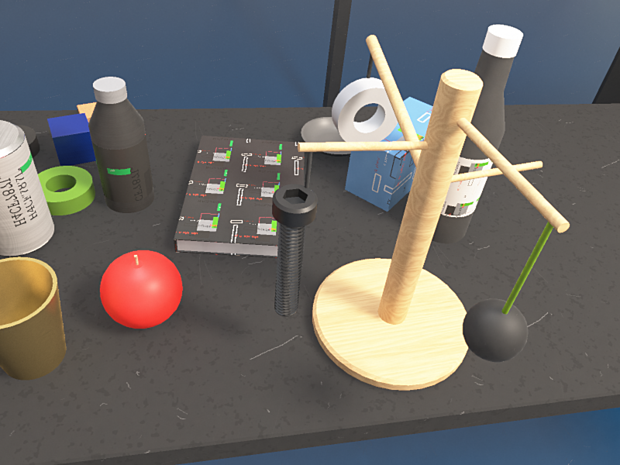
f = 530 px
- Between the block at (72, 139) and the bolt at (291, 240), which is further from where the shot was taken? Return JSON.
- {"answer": "block"}
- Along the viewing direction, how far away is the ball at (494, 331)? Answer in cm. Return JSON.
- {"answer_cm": 32.3}
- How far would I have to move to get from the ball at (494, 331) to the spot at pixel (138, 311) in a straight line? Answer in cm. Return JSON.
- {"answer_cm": 28.4}
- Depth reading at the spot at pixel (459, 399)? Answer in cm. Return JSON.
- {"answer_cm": 46.1}
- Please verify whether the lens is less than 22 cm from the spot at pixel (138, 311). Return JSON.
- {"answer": false}
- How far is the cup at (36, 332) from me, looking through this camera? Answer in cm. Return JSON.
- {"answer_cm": 40.1}
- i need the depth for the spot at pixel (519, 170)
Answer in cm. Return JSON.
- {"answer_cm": 41.2}
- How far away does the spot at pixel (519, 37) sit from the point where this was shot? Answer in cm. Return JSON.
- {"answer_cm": 46.3}
